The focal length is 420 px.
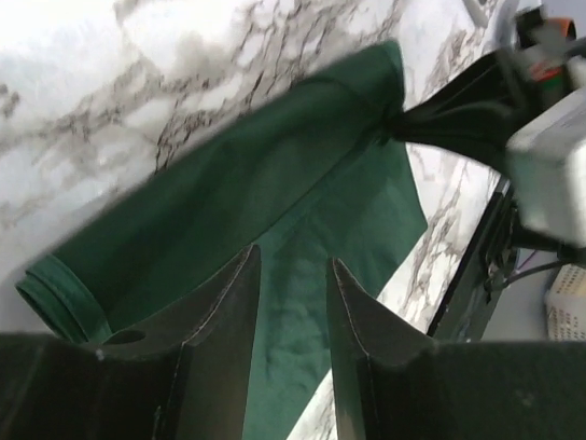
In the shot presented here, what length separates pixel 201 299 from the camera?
4.08 inches

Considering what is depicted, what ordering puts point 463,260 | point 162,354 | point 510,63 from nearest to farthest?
point 162,354 < point 510,63 < point 463,260

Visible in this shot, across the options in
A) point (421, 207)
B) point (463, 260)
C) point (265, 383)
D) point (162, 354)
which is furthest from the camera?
point (463, 260)

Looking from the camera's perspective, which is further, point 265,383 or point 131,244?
point 265,383

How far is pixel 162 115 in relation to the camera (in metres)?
0.181

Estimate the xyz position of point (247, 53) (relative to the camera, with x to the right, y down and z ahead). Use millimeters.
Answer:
(-23, -83, 211)

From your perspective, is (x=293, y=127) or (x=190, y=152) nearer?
(x=190, y=152)

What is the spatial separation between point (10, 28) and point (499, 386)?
0.169m

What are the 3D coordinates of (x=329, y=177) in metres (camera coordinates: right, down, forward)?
(0.023, -0.027, 0.262)

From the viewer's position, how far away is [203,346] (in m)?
0.077

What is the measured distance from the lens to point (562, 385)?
1.20 inches

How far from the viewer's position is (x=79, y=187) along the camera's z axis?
0.160 metres

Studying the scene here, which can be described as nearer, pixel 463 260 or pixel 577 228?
pixel 577 228

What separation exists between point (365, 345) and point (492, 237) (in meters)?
0.506

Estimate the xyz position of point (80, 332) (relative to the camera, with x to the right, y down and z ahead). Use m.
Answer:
(-0.076, 0.040, 0.152)

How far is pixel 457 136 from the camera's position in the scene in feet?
0.778

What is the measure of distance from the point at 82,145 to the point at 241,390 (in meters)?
0.108

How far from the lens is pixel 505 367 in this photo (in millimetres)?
32

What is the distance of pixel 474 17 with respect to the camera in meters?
0.420

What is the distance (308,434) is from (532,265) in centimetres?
54.2

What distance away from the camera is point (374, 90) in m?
0.265

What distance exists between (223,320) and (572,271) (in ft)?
3.047

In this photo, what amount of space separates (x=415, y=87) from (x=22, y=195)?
11.62 inches
